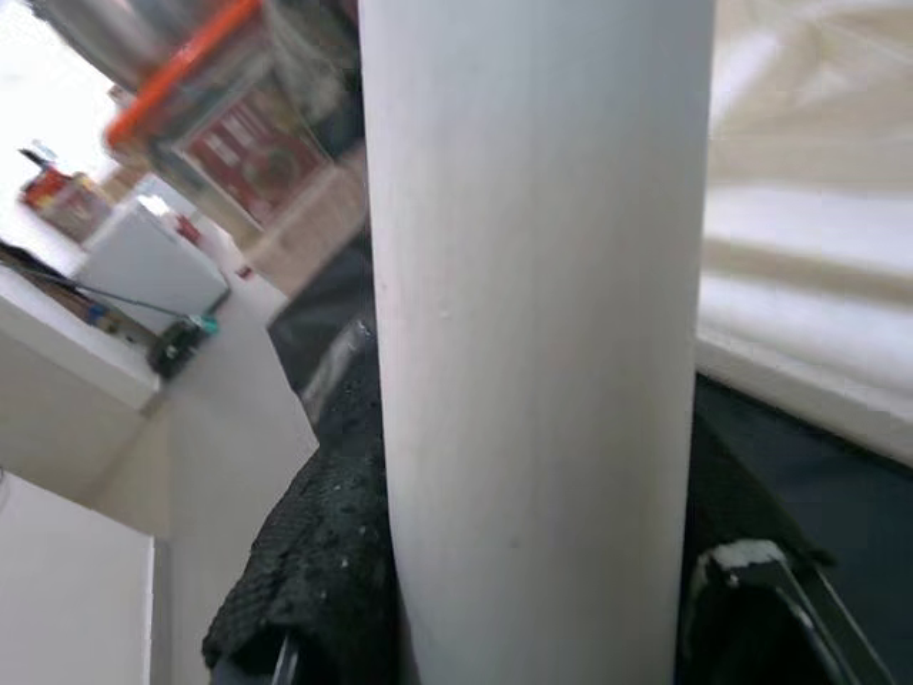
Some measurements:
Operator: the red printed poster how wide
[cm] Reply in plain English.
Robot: 17.2 centimetres, roughly.
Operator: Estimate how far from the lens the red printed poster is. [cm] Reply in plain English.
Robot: It's about 92.1 centimetres away.
